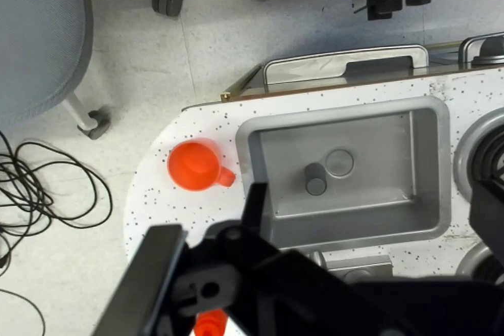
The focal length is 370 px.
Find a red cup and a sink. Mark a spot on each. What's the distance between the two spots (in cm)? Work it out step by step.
Red cup: at (192, 164), depth ≈ 45.0 cm
Sink: at (443, 172), depth ≈ 44.4 cm
Gap in the image plane ≈ 30.0 cm
Depth gap = 45.0 - 44.4 = 0.6 cm
Distance = √(gap in the image plane² + depth gap²) = √(30.0² + 0.6²) = 30.0 cm
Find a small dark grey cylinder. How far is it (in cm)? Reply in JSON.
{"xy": [317, 178], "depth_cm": 50.2}
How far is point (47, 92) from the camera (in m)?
0.530
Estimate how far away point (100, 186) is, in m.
1.056
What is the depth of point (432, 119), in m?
0.442
